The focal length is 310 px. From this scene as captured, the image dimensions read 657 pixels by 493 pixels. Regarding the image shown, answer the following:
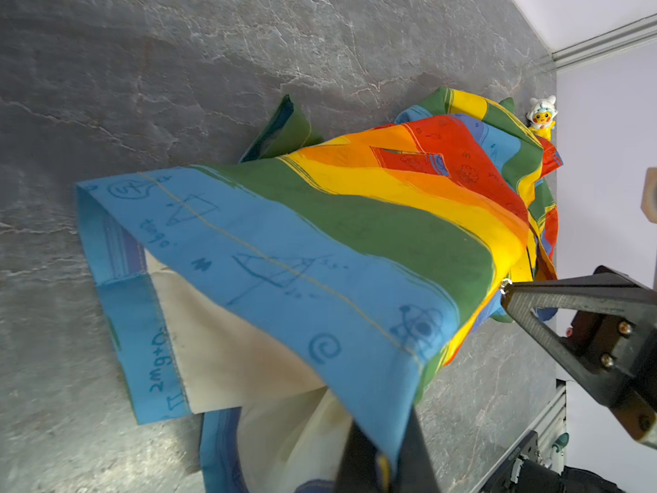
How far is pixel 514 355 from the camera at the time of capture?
1.598ft

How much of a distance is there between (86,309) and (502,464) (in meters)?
0.564

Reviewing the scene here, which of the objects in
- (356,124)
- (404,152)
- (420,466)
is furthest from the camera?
(356,124)

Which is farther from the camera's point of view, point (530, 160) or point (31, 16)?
point (530, 160)

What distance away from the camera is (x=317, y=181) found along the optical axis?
182 mm

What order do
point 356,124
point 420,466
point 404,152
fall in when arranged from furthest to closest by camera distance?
point 356,124, point 404,152, point 420,466

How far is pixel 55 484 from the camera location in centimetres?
17.2

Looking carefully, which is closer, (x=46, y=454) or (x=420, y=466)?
(x=420, y=466)

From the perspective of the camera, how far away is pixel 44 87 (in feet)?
0.543

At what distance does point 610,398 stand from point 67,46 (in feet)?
1.098

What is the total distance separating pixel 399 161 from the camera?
0.761ft

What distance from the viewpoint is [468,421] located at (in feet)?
1.304

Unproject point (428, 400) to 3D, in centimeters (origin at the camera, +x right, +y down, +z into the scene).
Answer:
(11.6, 16.3, 34.5)

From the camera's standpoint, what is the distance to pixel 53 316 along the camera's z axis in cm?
17.0

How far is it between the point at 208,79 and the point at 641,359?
11.70 inches

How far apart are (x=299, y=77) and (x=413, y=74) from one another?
0.490 feet

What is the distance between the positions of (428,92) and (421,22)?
7.0 centimetres

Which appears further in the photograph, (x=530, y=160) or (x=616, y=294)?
(x=530, y=160)

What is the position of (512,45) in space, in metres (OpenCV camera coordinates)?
(0.312, -0.318, 0.472)

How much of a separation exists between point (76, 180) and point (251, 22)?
0.460ft

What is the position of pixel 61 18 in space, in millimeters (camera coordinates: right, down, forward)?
(-125, -102, 168)

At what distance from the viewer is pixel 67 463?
0.572 ft

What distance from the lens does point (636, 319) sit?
0.481 feet
